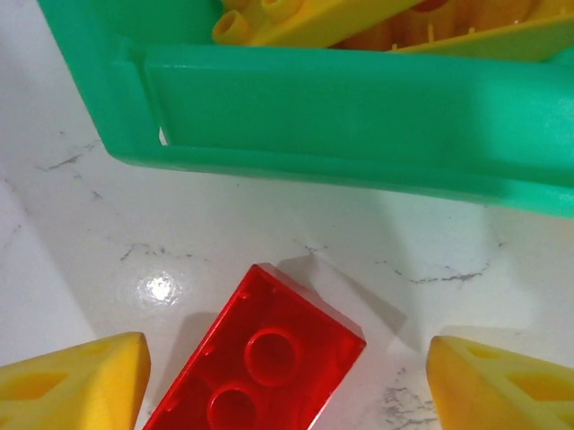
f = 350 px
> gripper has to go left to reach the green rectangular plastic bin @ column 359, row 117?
no
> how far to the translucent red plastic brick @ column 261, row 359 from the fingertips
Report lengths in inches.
0.5 in
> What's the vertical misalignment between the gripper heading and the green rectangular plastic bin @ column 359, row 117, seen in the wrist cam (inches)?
2.4 in up
